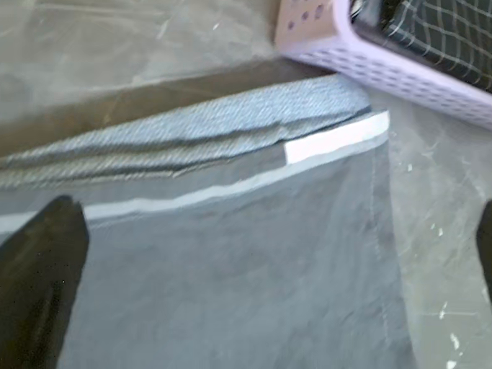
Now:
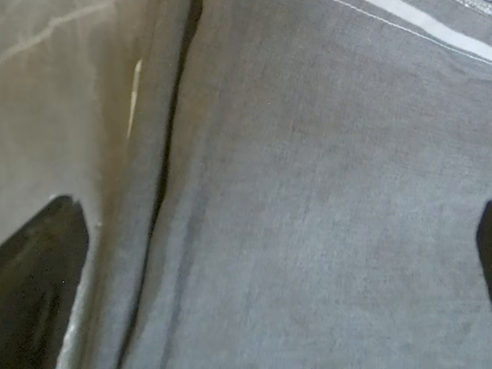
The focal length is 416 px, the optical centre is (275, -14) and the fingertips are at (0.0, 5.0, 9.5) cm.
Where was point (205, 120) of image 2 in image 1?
out of view
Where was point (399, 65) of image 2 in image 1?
[131, 248]
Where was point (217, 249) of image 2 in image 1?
out of view
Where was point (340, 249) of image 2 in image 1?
out of view
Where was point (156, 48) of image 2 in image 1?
out of view
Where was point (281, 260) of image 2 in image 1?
out of view
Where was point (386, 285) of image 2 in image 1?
out of view
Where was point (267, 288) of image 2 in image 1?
out of view
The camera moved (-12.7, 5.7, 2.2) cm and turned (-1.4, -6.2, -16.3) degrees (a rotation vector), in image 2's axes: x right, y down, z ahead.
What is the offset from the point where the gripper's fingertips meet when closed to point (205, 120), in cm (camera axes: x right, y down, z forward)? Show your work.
Same point in image 1: out of view, so can't triangulate
Estimated depth ≈ 13.5 cm
Right of the camera ≈ -2.3 cm
Down from the camera ≈ 4.1 cm
Offset = (right, down, depth) - fingertips = (-2.3, 4.1, 13.5) - (0.0, 5.0, 9.5) = (-2.3, -0.9, 4.0) cm
Between the fingers? no
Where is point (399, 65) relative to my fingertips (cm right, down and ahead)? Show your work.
Same point in image 1: (131, 248)
Lens distortion: small
Without the rotation = (131, 248) rotated by (1.4, 6.2, 16.3) degrees = (119, 183)
Parallax in x = 119 - 399 = -280 px
Pixels from centre = 119 - 275 = -156 px
Depth = (focal length · move right - pixels from centre · move ahead) / parallax = (416 · (-12.7) - (-156) · 2.2) / (-280) = (-5283.2 - (-343.2)) / (-280) = -4940 / (-280) = 17.6 cm
Right of the camera ≈ 5.3 cm
Down from the camera ≈ 3.1 cm
Offset = (right, down, depth) - fingertips = (5.3, 3.1, 17.6) - (0.0, 5.0, 9.5) = (5.3, -1.9, 8.1) cm
Between the fingers? no
